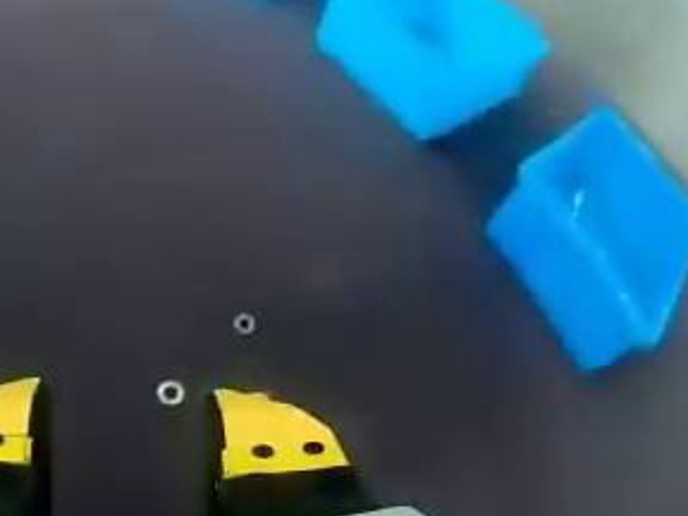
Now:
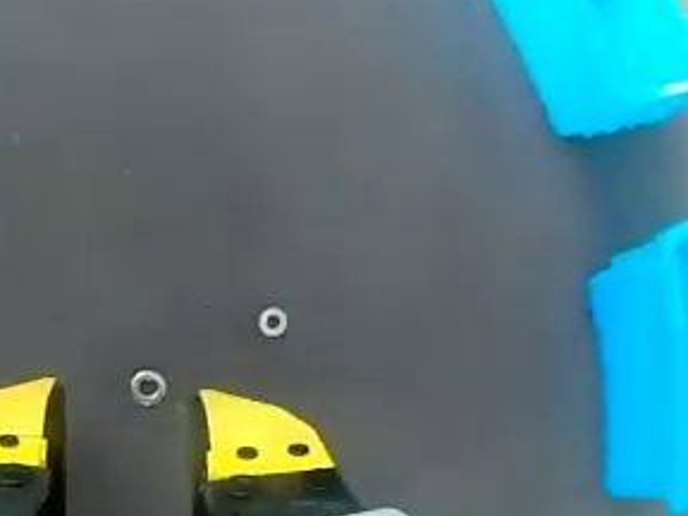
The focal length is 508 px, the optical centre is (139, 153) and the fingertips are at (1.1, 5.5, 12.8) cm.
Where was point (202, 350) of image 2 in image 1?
[202, 355]
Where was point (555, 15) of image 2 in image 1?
[394, 57]
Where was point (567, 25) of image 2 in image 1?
[406, 60]
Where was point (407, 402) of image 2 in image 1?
[374, 358]
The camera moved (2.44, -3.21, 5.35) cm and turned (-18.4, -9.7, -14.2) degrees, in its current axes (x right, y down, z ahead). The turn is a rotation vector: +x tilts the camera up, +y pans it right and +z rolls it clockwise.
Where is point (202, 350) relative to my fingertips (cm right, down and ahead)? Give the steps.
Same point in image 1: (202, 355)
Lens distortion: small
With the camera's turn undone = (202, 355) rotated by (18.4, 9.7, 14.2) degrees = (253, 205)
Shift in y = 205 − 350 = -145 px
Pixels from centre = 205 − 153 = 52 px
Depth = (focal length × move down − pixels from centre × move ahead) / shift = (508 × (-3.21) − 52 × 5.35) / (-145) = (-1630.68 − 278.2) / (-145) = -1908.88 / (-145) = 13.2 cm
Right of the camera ≈ 1.7 cm
Down from the camera ≈ 5.4 cm
Offset = (right, down, depth) − fingertips = (1.7, 5.4, 13.2) − (1.1, 5.5, 12.8) = (0.6, -0.1, 0.4) cm
If I closed now, would that point be between the fingertips? yes
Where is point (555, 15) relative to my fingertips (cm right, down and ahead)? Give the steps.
Same point in image 1: (394, 57)
Lens distortion: too large to triangulate
Depth ≈ 16.7 cm
Right of the camera ≈ 18.9 cm
Down from the camera ≈ -6.3 cm
Offset = (right, down, depth) − fingertips = (18.9, -6.3, 16.7) − (1.1, 5.5, 12.8) = (17.8, -11.8, 3.9) cm
If I closed now, would that point be between the fingertips? no
